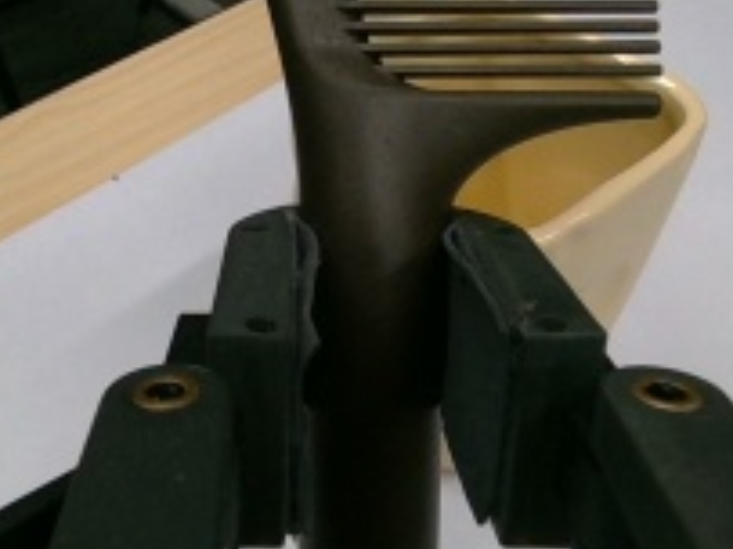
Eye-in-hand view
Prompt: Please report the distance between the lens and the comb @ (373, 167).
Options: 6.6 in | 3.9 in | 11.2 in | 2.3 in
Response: 3.9 in

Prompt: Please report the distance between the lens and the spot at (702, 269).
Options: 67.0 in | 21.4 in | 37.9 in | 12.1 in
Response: 12.1 in

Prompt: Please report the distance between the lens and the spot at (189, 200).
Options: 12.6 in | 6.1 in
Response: 12.6 in

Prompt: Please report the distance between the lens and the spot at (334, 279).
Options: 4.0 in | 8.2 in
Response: 4.0 in

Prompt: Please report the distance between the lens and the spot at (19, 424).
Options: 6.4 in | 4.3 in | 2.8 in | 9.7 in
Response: 9.7 in

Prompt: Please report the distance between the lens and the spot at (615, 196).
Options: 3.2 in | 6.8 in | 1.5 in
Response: 6.8 in

